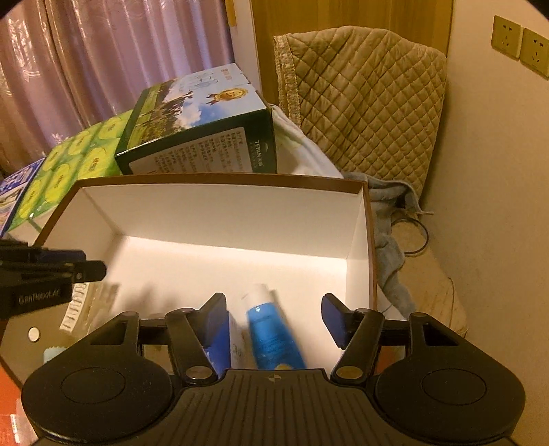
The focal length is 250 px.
- the spot at pixel column 326, row 33 or the spot at pixel column 188, row 290 nearer camera: The spot at pixel column 188, row 290.
- depth to the spot at pixel column 169, row 122: 11 inches.
- the spot at pixel column 430, row 217 vs the spot at pixel column 267, row 80 farther: The spot at pixel column 430, row 217.
- measured depth of the spot at pixel column 90, row 329: 9 inches.
- the spot at pixel column 188, row 290 to the spot at pixel column 267, row 80 straight line: 17 inches.
- estimated 3D distance, the spot at pixel column 123, row 424 to the spot at pixel column 430, row 217: 34 inches.
